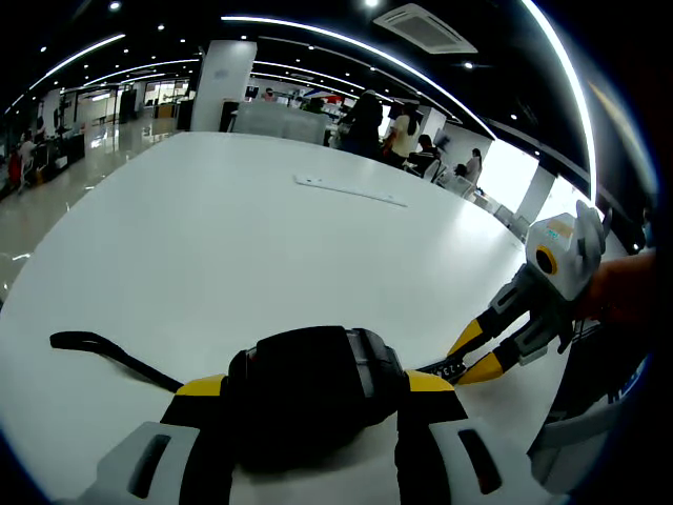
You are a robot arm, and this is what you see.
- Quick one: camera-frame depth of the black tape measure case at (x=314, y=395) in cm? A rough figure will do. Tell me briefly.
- 7 centimeters or so.
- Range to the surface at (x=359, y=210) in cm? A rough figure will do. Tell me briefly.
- Depth: 38 centimeters.
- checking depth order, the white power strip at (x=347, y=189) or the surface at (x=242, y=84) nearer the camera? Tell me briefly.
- The white power strip at (x=347, y=189) is in front.
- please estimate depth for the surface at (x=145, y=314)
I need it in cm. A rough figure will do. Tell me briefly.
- Depth: 14 centimeters.
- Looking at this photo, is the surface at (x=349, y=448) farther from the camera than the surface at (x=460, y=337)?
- no
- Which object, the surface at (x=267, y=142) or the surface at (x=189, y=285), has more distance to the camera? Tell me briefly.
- That's the surface at (x=267, y=142).
